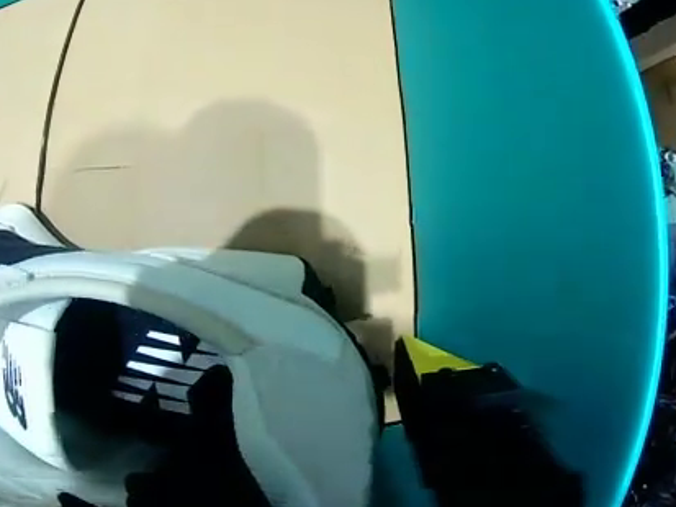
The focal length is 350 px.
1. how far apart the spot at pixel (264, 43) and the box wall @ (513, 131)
14.1 centimeters
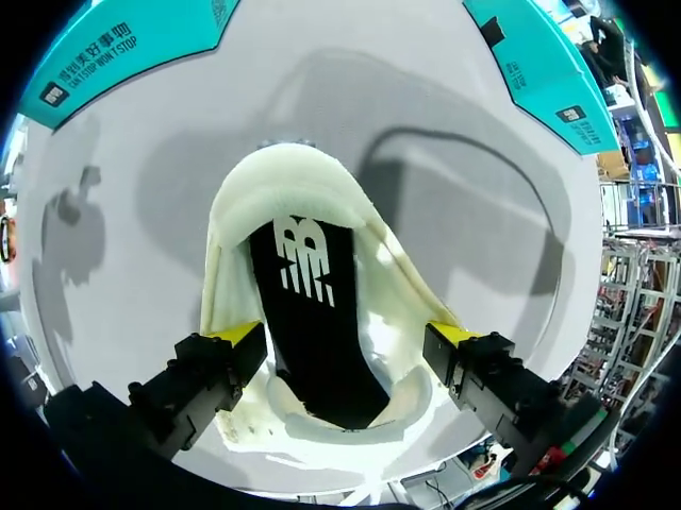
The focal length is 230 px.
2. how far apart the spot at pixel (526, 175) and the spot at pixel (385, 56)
23.7 centimeters
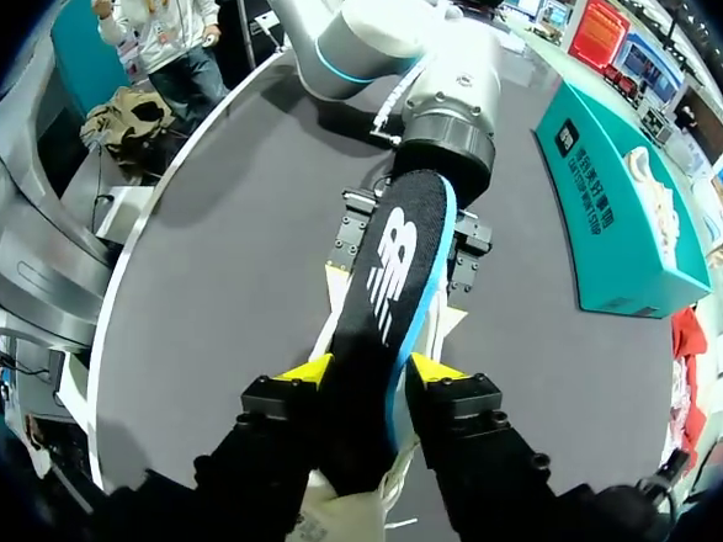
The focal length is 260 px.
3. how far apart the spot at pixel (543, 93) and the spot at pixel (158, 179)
205.8 centimeters
